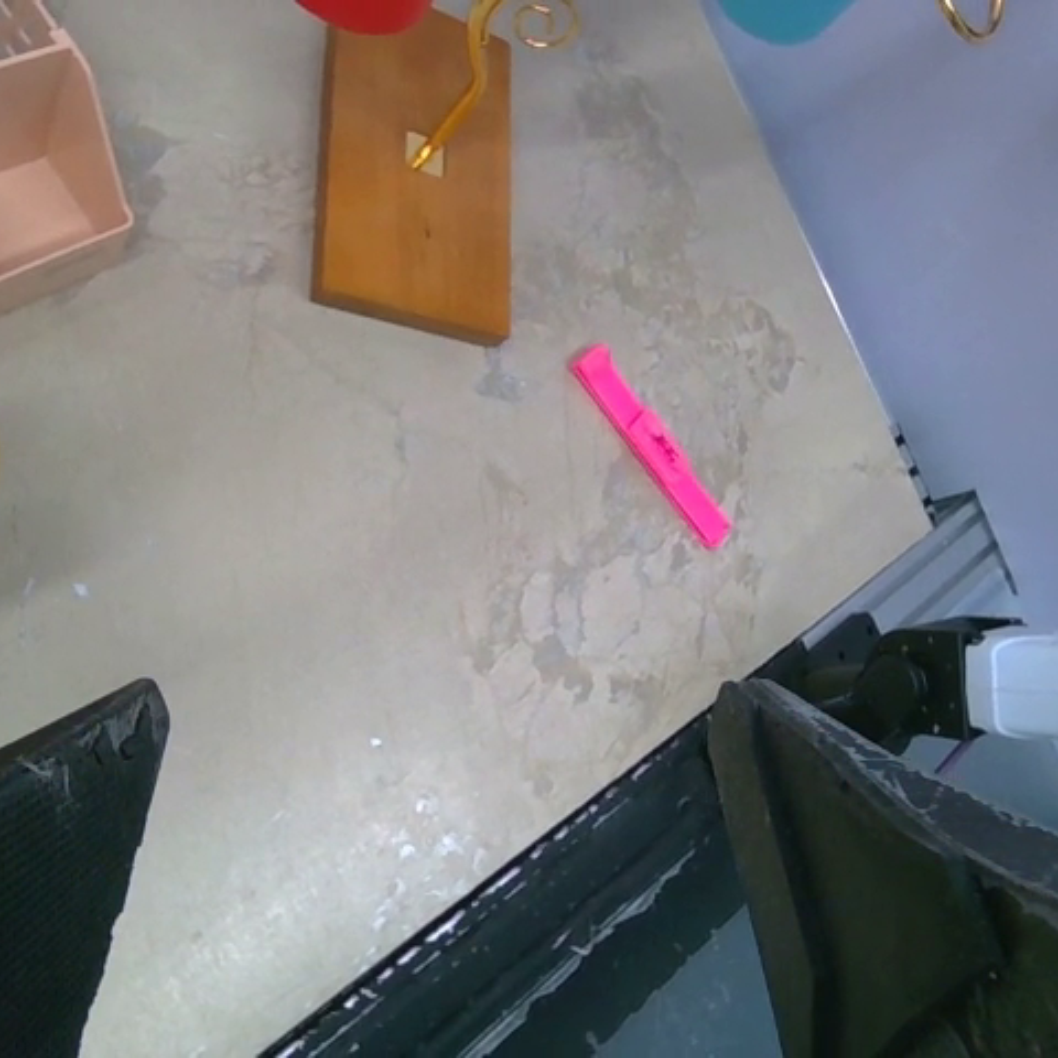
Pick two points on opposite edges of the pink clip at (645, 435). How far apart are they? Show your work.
Real span ≈ 16.1 cm
Edges: (585, 354), (724, 542)
Apparent span = √((724 - 585)² + (542 - 354)²) = 234 px
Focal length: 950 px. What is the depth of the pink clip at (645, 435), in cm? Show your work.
Depth = focal length × real span / apparent span = 950 × 16.1 / 234 = 65.4 cm
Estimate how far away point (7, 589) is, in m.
0.421
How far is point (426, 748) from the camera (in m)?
0.514
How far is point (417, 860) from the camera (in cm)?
49.8
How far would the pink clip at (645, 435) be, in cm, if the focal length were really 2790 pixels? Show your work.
Depth = focal length × real span / apparent span = 2790 × 16.1 / 234 = 192.0 cm
